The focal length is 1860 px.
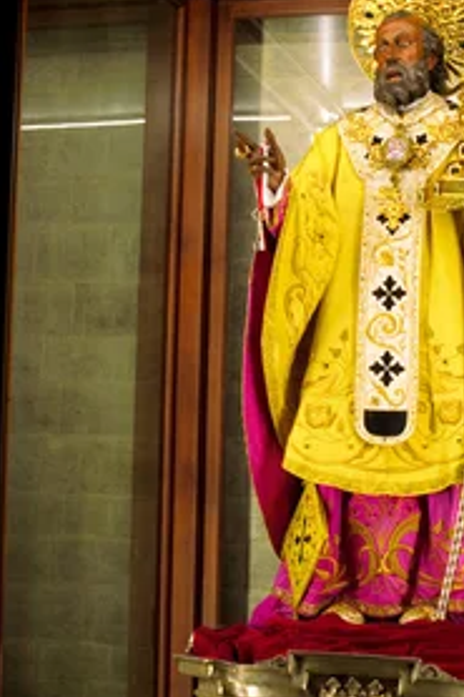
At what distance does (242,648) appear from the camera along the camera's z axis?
13.4 ft

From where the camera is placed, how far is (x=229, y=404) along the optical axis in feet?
17.4

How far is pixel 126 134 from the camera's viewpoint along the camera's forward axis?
509cm

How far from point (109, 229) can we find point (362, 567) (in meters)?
1.18

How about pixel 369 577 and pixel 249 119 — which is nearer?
pixel 369 577

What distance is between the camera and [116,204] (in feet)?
16.4

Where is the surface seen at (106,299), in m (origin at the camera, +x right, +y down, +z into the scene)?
(-0.33, -0.13, 4.93)

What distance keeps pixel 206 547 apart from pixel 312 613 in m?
0.89

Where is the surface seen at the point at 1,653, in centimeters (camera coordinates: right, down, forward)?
(-49, 65, 403)

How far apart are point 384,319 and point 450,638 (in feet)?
2.74

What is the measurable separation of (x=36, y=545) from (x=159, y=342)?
0.94 m

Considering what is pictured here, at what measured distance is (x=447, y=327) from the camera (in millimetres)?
4493

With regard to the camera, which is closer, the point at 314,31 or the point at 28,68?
the point at 28,68

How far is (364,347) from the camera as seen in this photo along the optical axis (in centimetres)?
450

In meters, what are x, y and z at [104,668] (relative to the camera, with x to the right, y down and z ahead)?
(-0.32, 0.81, 4.76)

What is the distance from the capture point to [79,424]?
4.76 metres

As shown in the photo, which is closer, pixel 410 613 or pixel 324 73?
pixel 410 613

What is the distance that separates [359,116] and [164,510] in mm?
1281

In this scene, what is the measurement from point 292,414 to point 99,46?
1.09 meters

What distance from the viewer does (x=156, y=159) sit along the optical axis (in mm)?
5248

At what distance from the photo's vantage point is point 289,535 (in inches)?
178
